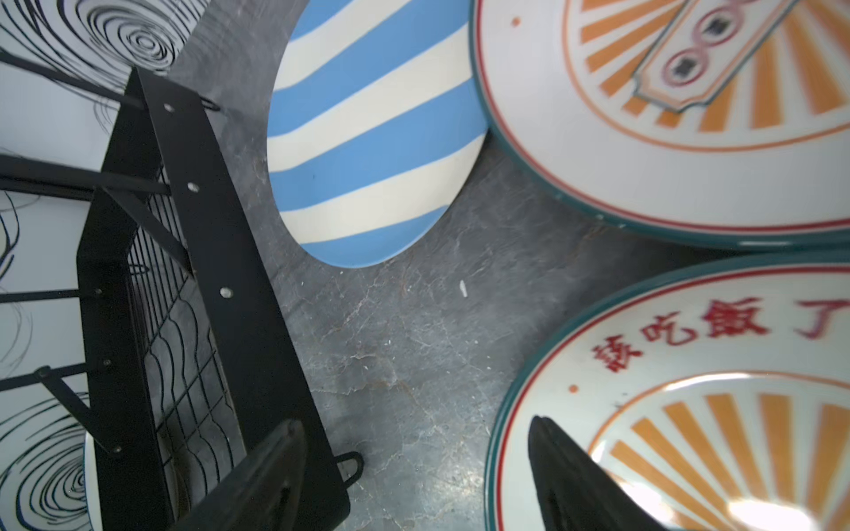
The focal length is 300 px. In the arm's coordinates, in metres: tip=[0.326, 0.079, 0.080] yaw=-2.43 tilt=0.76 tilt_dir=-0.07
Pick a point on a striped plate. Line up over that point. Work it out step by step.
Striped plate: pixel (379, 126)
Spot straight below the gripper: (497, 373)
Gap right in the image: about -0.076 m
Gap up in the image: about 0.141 m
Image right, in the arm's axes = (cos(yaw), sin(yaw)) = (cos(-2.43), sin(-2.43)) = (-0.757, -0.653)
Image up, in the arm's axes = (-sin(yaw), cos(yaw)) = (0.653, -0.757)
Move = gap right * image right + gap up * image up = -0.076 * (-0.757, -0.653) + 0.141 * (0.653, -0.757) = (0.150, -0.057) m
Target = tip + move = (0.326, 0.079) + (0.150, -0.057) = (0.476, 0.022) m
Distance to move = sqrt(0.150^2 + (-0.057)^2) = 0.160 m
Lined up already (within 0.02 m)? 0.160 >= 0.02, so no
